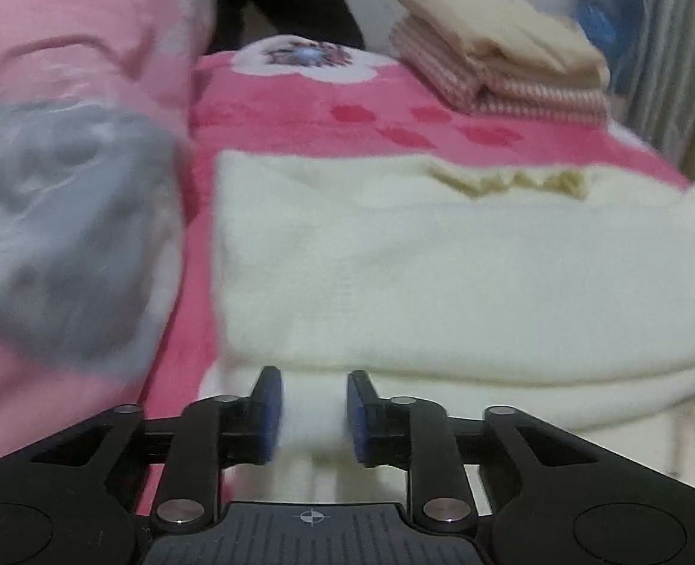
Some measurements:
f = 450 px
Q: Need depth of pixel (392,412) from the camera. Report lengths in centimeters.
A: About 10.3 centimeters
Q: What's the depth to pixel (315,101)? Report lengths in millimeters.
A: About 466 millimeters
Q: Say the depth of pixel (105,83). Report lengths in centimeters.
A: About 19.2 centimeters
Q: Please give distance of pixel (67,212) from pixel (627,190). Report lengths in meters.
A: About 0.409 meters
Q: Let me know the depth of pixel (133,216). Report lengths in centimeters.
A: About 18.3 centimeters
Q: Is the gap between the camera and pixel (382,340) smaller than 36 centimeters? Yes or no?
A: Yes
